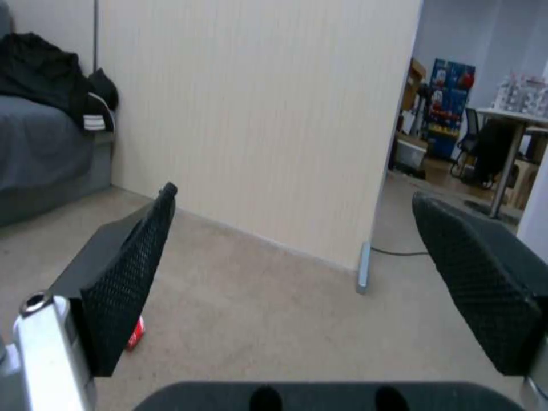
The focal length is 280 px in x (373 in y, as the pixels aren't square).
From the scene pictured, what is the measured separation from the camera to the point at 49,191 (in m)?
1.02

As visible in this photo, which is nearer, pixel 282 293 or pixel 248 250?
pixel 282 293

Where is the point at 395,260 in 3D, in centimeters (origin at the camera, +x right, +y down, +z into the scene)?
(58.0, 20.0, 133.7)

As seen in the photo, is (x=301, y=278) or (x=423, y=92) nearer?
(x=301, y=278)

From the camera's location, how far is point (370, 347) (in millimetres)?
790

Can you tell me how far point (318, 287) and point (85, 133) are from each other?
1007 mm

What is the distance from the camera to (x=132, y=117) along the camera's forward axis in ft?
4.12

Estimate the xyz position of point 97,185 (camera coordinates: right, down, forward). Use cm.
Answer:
(-80.8, -6.3, 125.8)

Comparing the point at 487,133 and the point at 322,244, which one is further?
the point at 487,133

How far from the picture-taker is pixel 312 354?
72.4cm

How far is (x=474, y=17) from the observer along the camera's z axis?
5790 millimetres

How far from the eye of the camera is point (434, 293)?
44.66 inches

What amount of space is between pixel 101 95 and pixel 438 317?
1.51 m

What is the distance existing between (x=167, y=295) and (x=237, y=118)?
0.60 meters

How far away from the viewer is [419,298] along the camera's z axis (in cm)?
107.5

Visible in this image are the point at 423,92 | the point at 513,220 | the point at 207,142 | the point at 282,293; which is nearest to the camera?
the point at 282,293

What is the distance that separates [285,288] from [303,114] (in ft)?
1.65

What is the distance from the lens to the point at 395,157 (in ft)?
11.44

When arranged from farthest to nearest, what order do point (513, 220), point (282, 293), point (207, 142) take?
point (513, 220)
point (207, 142)
point (282, 293)

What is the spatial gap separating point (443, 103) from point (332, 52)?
6355 mm

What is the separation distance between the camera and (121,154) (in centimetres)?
130.3

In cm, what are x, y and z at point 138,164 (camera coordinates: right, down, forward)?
(-63.2, -14.1, 129.1)

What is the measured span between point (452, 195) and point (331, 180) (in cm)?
253.0
